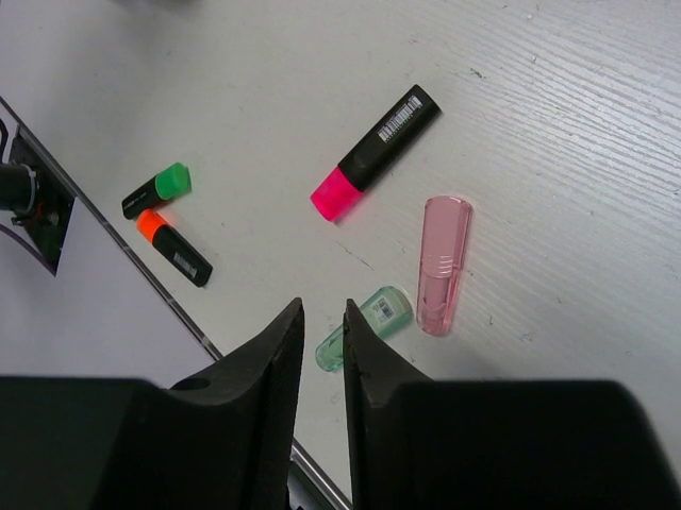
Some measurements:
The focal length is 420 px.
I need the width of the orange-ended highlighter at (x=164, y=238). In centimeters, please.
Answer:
2.6 centimeters
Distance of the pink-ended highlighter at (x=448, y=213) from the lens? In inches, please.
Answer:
9.7 inches
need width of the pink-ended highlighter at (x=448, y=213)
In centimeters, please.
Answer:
2.5 centimeters
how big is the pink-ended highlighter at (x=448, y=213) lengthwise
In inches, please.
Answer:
3.4 inches
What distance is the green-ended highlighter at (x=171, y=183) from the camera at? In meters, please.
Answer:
0.389 meters
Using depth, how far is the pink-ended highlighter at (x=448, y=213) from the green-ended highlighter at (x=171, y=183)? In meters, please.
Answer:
0.267 meters
